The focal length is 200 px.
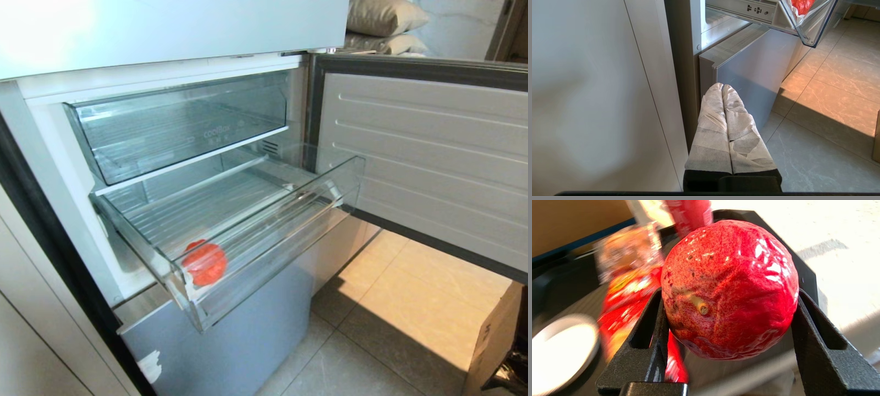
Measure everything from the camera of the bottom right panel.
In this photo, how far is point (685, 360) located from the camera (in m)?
0.225

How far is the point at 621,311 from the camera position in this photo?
265mm

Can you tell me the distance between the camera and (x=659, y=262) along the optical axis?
0.320 meters

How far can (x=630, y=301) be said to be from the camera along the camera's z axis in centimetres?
27.3

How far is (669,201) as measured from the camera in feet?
1.007

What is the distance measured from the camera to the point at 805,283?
0.235m

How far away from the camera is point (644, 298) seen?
270 millimetres

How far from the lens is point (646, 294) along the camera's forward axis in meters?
0.274
